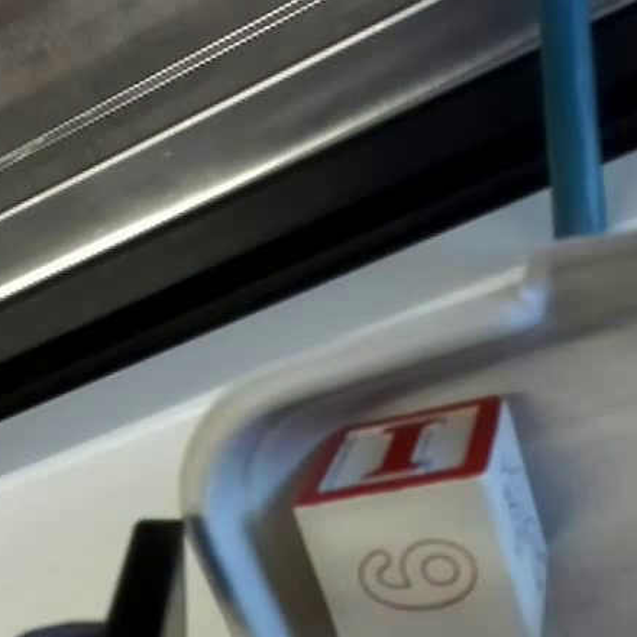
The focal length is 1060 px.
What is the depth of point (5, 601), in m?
0.233
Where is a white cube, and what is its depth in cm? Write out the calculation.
Location: (413, 504)
Endpoints: (313, 564), (537, 518)
Apparent size = sqrt((537 - 313)^2 + (564 - 518)^2) = 229 px
Real size ≈ 3.6 cm
Distance from the camera = focal length * real size / apparent size = 1060 * 3.6 / 229 = 16.7 cm
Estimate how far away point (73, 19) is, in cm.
100.8
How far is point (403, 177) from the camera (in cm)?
23.5
